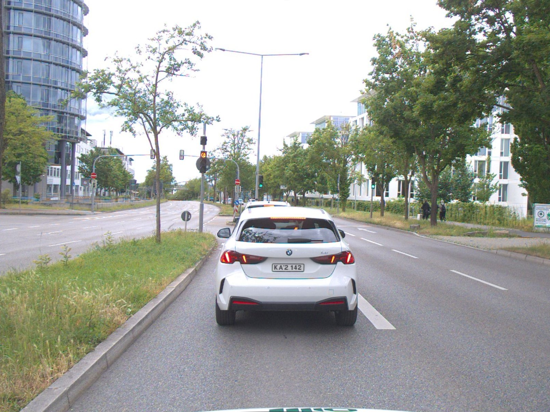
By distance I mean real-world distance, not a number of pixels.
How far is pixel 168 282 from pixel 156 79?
7.85 meters

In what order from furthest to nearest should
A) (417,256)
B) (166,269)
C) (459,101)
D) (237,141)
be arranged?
(237,141)
(459,101)
(417,256)
(166,269)

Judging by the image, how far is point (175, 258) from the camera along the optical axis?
12.7m

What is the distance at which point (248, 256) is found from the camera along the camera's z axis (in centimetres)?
661

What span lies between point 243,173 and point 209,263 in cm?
5062

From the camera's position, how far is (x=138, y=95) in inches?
576

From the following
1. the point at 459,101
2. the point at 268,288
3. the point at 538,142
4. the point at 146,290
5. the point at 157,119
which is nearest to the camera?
the point at 268,288

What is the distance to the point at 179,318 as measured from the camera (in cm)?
743

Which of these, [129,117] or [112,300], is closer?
[112,300]

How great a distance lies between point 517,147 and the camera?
33.0 m

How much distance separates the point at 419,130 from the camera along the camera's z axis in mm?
31149

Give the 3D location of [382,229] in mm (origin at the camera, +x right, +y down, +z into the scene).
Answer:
(6300, 1324, 32572)

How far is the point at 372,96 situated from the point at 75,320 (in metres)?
29.8

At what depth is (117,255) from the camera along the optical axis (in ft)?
43.0

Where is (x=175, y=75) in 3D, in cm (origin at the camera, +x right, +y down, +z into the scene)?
(-289, -362, 1611)

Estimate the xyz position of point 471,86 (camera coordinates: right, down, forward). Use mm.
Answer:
(7124, -4135, 20022)

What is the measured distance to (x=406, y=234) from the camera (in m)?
27.8

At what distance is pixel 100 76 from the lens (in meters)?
15.7

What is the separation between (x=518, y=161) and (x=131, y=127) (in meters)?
24.6

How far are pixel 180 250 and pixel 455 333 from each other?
29.5ft

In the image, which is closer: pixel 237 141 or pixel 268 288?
pixel 268 288

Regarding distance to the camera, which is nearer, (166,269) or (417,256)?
(166,269)

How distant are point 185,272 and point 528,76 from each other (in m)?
15.8
